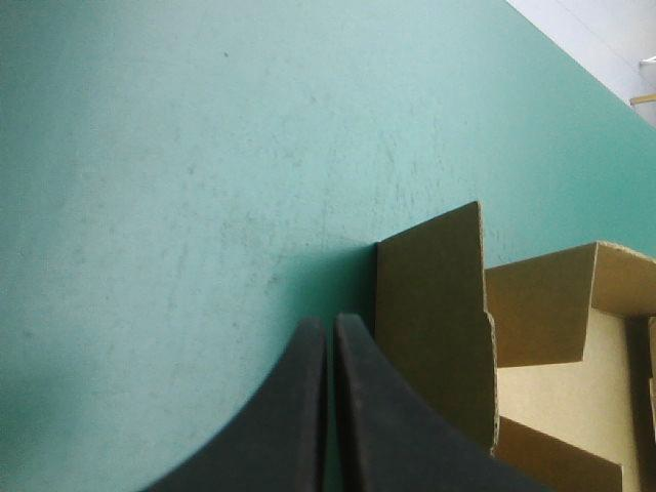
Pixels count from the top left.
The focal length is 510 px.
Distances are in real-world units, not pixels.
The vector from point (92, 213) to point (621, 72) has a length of 354.6 centimetres.
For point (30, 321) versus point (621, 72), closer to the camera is point (30, 321).
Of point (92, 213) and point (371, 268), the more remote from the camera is point (371, 268).
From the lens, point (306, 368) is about 9.1 centimetres away.
